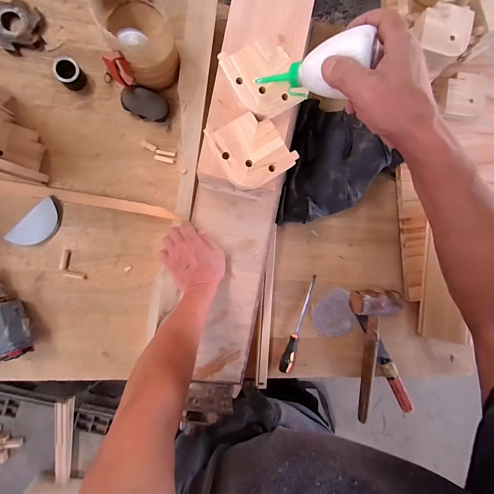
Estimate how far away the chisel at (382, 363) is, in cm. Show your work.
Edge pixels: (358, 315), (412, 412)
True size across the line of sight ≈ 27.4 cm
Size in pixels = sqrt((412 - 358)^2 + (412 - 315)^2) = 111 px
Focal length ≈ 260 px
Depth = focal length * true size / size in pixels = 260 * 27.4 / 111 = 64.2 cm
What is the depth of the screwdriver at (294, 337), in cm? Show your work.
Edge pixels: (316, 277), (279, 371)
True size across the line of sight ≈ 24.1 cm
Size in pixels = sqrt((316 - 279)^2 + (371 - 277)^2) = 101 px
Depth = focal length * true size / size in pixels = 260 * 24.1 / 101 = 62.0 cm
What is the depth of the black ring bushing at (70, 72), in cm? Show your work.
Edge pixels: (55, 59), (84, 88)
True size across the line of sight ≈ 8.0 cm
Size in pixels = sqrt((84 - 55)^2 + (88 - 59)^2) = 41 px
Depth = focal length * true size / size in pixels = 260 * 8.0 / 41 = 50.7 cm
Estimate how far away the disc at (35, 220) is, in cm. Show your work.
Edge pixels: (12, 243), (57, 200)
True size across the line of sight ≈ 12.9 cm
Size in pixels = sqrt((57 - 12)^2 + (243 - 200)^2) = 62 px
Depth = focal length * true size / size in pixels = 260 * 12.9 / 62 = 54.1 cm
